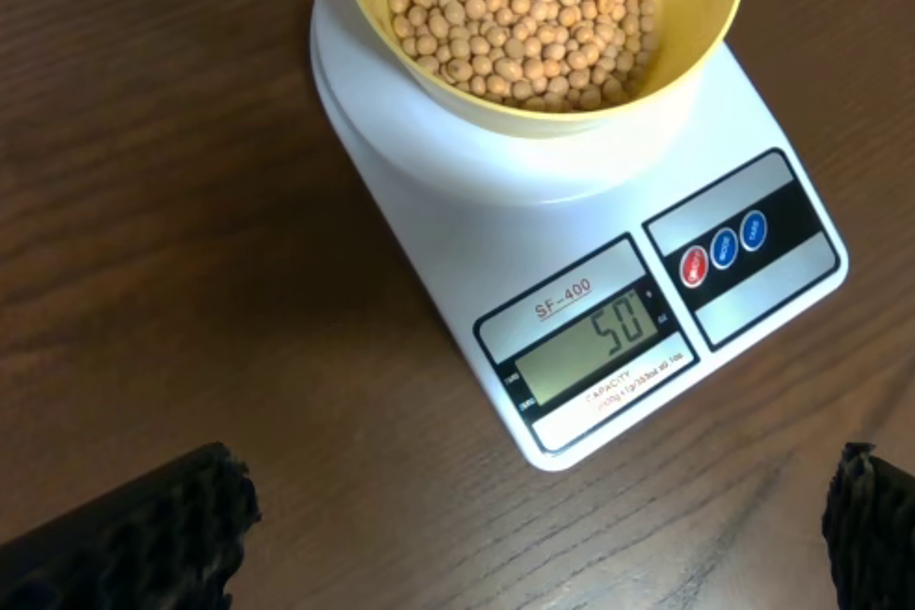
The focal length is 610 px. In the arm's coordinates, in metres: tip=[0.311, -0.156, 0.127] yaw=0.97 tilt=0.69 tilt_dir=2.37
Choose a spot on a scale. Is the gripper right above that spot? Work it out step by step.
Scale: at (432, 162)
Spot straight below the gripper: (491, 443)
Gap right in the picture ≈ -0.025 m
Gap up in the picture ≈ 0.095 m
Picture right, in the arm's axes = (cos(yaw), sin(yaw)) = (cos(0.97), sin(0.97)) = (0.565, 0.825)
Picture up, in the arm's axes = (-sin(yaw), cos(yaw)) = (-0.825, 0.565)
Move = gap right · picture right + gap up · picture up = -0.025 · (0.565, 0.825) + 0.095 · (-0.825, 0.565) = (-0.092, 0.033) m
New position = tip + move = (0.311, -0.156) + (-0.092, 0.033) = (0.219, -0.123) m
Distance to move = √((-0.092)² + 0.033²) = 0.098 m
Lined up (within 0.02 m)? 0.098 ≥ 0.02, so no
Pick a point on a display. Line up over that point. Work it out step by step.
Display: at (596, 335)
Spot straight below the gripper: (491, 443)
Gap right in the picture ≈ 0.035 m
Gap up in the picture ≈ 0.039 m
Picture right, in the arm's axes = (cos(yaw), sin(yaw)) = (cos(0.97), sin(0.97)) = (0.565, 0.825)
Picture up, in the arm's axes = (-sin(yaw), cos(yaw)) = (-0.825, 0.565)
Move = gap right · picture right + gap up · picture up = 0.035 · (0.565, 0.825) + 0.039 · (-0.825, 0.565) = (-0.012, 0.051) m
New position = tip + move = (0.311, -0.156) + (-0.012, 0.051) = (0.299, -0.105) m
Distance to move = √((-0.012)² + 0.051²) = 0.052 m
Already lined up (within 0.02 m)? 0.052 ≥ 0.02, so no
